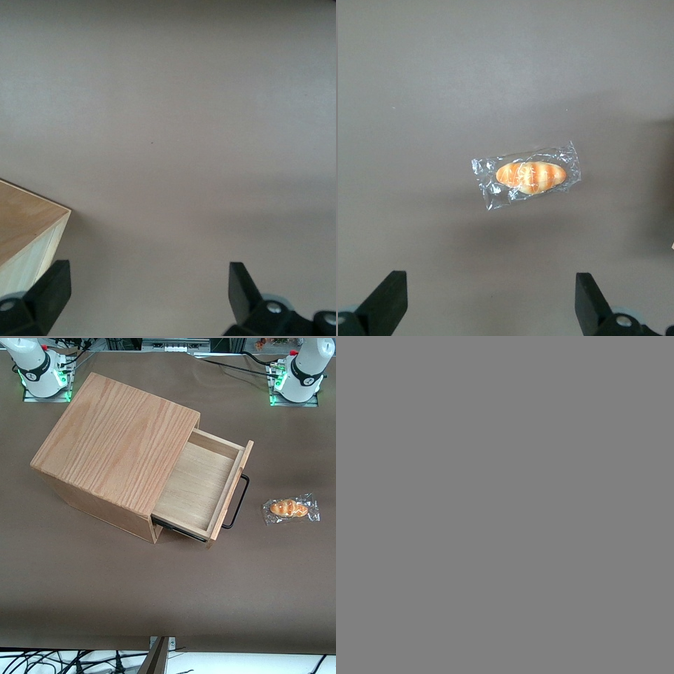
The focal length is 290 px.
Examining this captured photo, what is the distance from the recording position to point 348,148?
54.0cm

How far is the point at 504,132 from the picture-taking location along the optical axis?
53.9 cm

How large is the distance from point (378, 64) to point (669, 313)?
75.8 centimetres

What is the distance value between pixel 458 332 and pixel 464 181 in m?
0.32

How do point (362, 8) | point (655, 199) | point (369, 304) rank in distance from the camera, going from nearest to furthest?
point (369, 304) → point (362, 8) → point (655, 199)

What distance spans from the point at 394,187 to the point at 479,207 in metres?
0.17

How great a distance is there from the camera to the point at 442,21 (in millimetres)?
514

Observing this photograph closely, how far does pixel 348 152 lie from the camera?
540 mm

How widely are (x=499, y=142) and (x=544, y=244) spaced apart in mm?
217

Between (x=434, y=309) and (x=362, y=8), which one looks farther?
(x=434, y=309)

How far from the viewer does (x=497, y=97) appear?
1.743 ft

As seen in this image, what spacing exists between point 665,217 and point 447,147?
451mm

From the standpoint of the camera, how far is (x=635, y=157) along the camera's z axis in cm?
55.1

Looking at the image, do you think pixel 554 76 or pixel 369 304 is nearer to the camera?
pixel 369 304

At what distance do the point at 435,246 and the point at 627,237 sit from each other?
1.255ft

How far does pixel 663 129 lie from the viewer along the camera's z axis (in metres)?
0.54

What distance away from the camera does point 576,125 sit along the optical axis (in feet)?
1.77

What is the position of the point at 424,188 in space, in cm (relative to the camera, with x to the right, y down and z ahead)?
(-15.4, 3.9, 54.7)

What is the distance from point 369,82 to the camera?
0.53 meters

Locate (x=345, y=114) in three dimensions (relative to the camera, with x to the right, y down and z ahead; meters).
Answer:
(-0.296, -0.099, 0.532)

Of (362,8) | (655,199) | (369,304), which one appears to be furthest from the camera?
(655,199)

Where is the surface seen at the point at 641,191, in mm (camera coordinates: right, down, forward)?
(266, 46, 559)

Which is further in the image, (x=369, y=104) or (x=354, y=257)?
(x=354, y=257)
